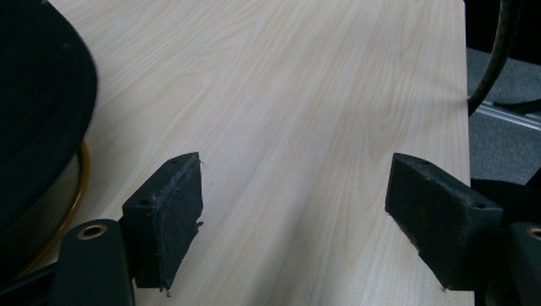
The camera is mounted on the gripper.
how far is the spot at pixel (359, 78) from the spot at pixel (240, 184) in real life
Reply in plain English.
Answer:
That's roughly 165 millimeters.
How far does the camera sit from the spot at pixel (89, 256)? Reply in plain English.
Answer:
Close to 58 millimeters.
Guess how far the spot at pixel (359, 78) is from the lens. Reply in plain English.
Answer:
Roughly 273 millimeters.
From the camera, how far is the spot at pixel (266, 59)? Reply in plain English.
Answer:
284 millimeters or so.
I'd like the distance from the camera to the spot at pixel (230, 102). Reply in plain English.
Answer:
Close to 243 millimeters.
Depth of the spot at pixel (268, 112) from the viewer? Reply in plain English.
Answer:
The spot at pixel (268, 112) sits about 237 millimeters away.
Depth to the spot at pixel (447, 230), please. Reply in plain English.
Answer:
I'd estimate 74 millimeters.
